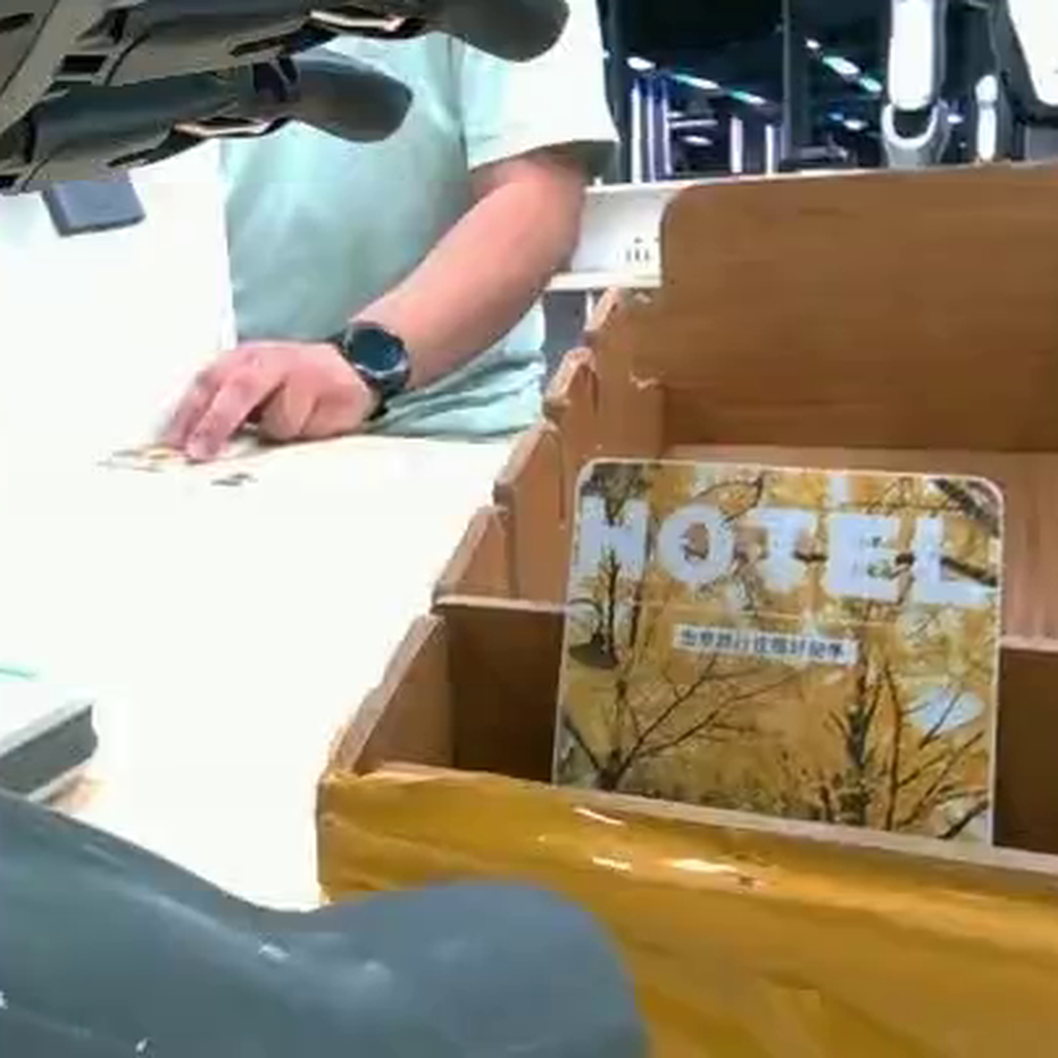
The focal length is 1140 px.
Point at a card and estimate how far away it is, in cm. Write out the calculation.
Pixel: (779, 664)
Endpoints: (566, 634), (996, 661)
Span in pixels = √((996 − 566)² + (661 − 634)²) = 431 px
Real span ≈ 5.5 cm
Depth = focal length × real span ÷ span in pixels = 1140 × 5.5 ÷ 431 = 14.5 cm
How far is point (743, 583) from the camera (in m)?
0.15
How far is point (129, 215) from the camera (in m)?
0.64
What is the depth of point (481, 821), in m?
0.13
